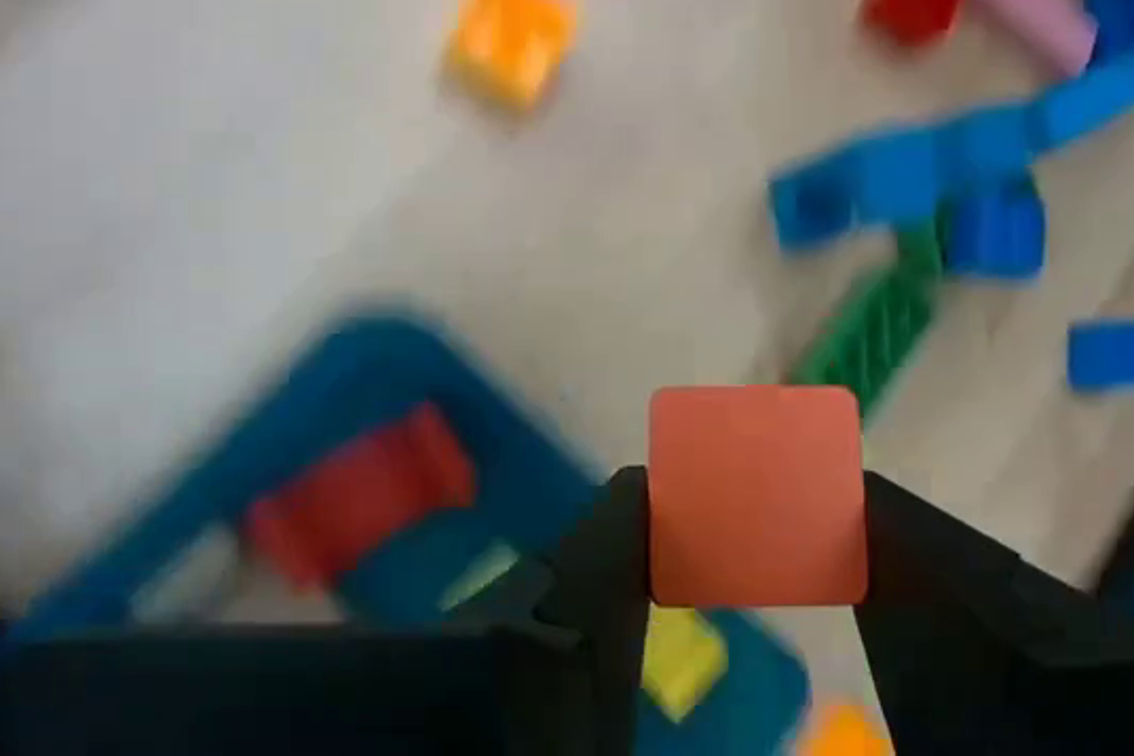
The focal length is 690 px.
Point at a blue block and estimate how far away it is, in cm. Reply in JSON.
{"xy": [1109, 343], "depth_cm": 32.7}
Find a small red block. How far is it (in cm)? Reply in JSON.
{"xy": [757, 446], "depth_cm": 9.6}
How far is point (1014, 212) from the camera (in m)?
0.270
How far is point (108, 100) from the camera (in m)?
0.198
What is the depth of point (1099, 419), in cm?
35.6
